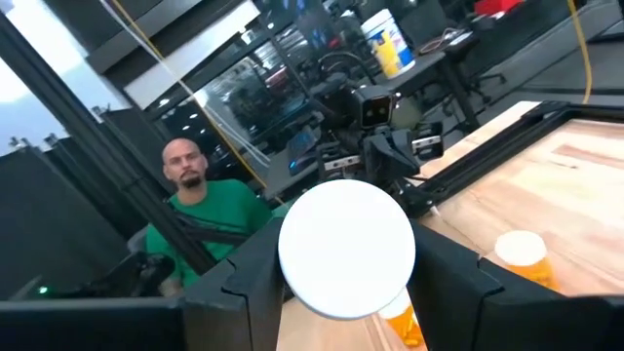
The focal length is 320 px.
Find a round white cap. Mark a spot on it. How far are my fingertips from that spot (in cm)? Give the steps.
Where the fingertips would meet: at (348, 230), depth ~ 10.9 cm
Round white cap: at (345, 247), depth ~ 8.1 cm
Forward = object depth - fingertip depth = 8.1 - 10.9 = -2.8 cm
Right of the fingertips ~ -0.3 cm
Down from the fingertips ~ 0.0 cm
Distance = sqrt(forward**2 + right**2 + down**2) = sqrt((-2.8)**2 + (-0.3)**2 + 0.0**2) = 2.8 cm
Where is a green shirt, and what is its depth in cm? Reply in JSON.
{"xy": [230, 206], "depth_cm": 139.8}
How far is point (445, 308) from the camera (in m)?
0.074
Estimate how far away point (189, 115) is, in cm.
333.3
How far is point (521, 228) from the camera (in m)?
0.442
